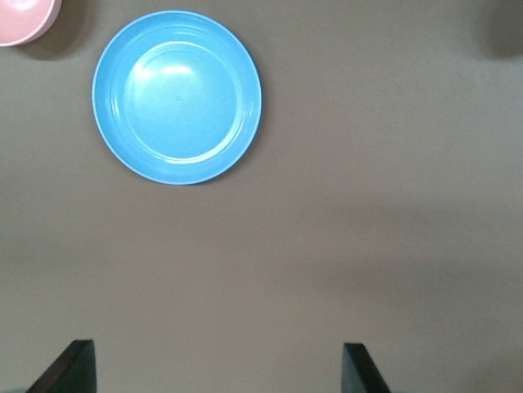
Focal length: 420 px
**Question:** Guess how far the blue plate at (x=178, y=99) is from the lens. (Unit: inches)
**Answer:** About 19.9 in.

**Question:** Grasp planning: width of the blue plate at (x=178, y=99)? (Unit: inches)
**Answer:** About 7.8 in.

